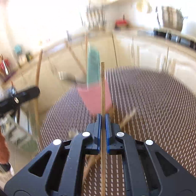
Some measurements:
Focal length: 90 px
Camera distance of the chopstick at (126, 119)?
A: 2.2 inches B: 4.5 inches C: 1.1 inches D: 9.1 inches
D
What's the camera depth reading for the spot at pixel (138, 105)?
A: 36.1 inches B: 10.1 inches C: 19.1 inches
B
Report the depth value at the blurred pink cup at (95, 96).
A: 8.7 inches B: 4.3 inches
A
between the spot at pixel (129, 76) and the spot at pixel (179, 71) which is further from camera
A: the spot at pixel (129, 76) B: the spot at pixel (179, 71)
B
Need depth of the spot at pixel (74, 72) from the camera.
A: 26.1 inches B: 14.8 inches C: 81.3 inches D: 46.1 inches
D
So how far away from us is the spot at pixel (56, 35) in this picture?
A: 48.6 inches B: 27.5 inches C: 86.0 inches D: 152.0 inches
A
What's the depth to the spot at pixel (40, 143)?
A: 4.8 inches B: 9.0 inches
B
